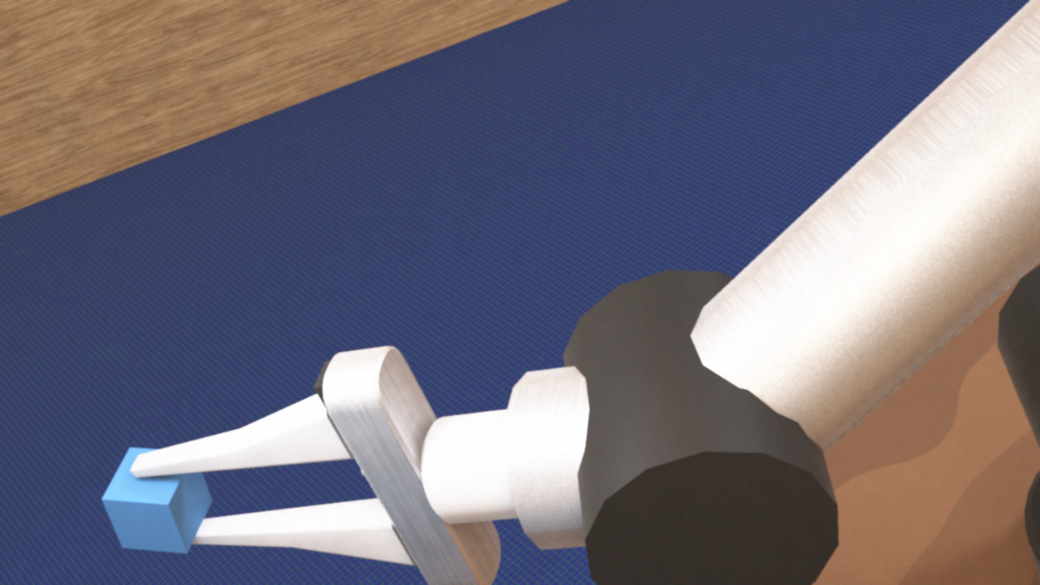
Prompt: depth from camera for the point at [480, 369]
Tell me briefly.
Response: About 2.32 m from the camera.

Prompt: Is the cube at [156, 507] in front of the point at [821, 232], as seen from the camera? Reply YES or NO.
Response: NO

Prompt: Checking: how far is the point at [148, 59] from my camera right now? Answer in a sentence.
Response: The depth is 2.95 m.

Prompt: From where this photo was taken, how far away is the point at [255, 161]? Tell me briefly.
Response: Around 2.93 m.

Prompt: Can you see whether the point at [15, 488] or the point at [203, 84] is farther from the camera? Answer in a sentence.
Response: The point at [203, 84] is more distant.

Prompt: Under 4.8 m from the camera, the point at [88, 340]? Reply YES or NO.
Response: YES

